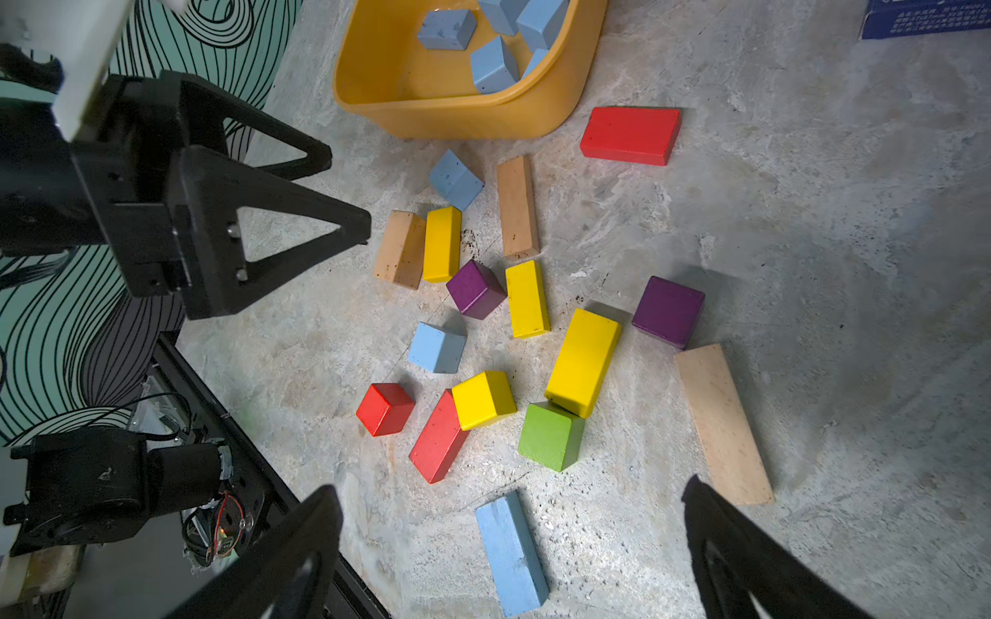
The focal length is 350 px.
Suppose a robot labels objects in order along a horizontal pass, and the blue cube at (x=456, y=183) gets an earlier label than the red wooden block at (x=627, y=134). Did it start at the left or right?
left
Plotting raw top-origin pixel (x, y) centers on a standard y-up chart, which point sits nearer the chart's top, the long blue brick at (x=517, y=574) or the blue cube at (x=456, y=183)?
the long blue brick
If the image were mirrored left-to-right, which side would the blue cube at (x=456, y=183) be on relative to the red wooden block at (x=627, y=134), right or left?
right
